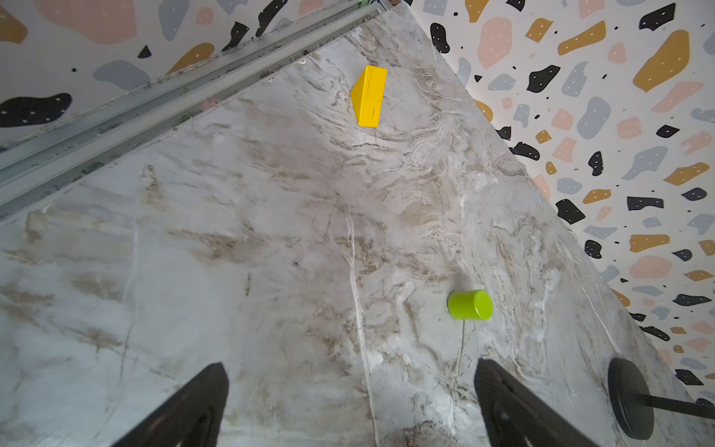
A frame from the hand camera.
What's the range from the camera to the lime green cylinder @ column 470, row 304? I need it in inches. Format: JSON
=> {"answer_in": 10.6}
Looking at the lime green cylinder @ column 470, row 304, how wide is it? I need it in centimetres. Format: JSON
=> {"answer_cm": 2.9}
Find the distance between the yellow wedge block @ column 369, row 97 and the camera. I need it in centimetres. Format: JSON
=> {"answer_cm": 28.8}
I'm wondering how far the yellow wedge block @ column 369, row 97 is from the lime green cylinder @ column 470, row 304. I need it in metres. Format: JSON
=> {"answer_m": 0.243}
